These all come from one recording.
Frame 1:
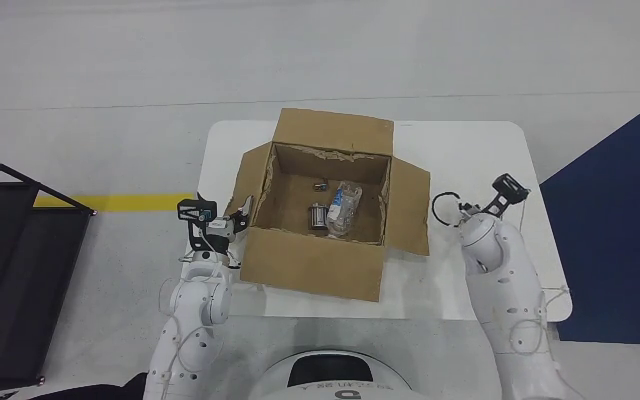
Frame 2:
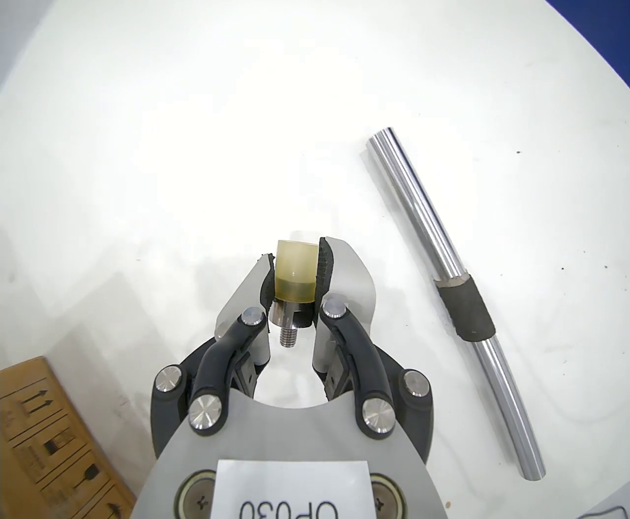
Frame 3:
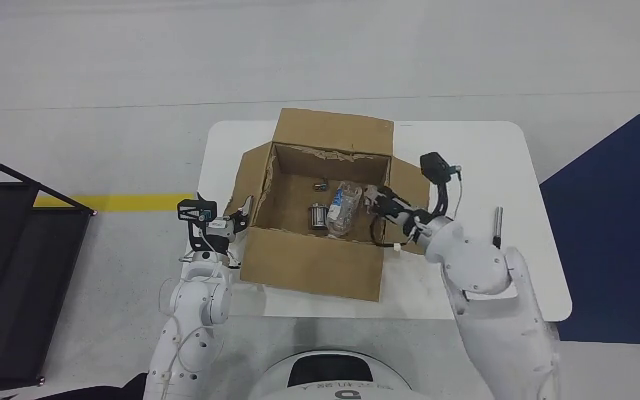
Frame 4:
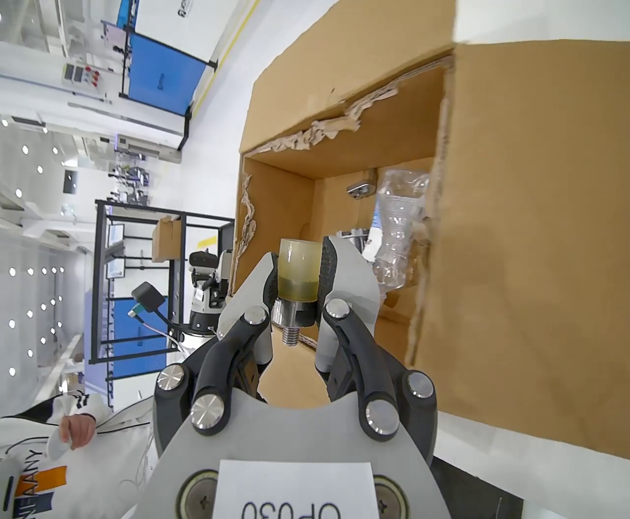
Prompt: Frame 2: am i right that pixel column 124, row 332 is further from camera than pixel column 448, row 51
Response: yes

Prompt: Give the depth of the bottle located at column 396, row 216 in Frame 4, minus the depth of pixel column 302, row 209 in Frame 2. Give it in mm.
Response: 134

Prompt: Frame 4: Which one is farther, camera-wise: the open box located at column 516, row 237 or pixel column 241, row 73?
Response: pixel column 241, row 73

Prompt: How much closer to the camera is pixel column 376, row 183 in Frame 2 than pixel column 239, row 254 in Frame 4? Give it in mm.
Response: 245

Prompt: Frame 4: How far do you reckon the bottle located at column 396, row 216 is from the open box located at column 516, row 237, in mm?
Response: 157

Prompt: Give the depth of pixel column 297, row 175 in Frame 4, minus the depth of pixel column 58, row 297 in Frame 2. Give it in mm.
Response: 248

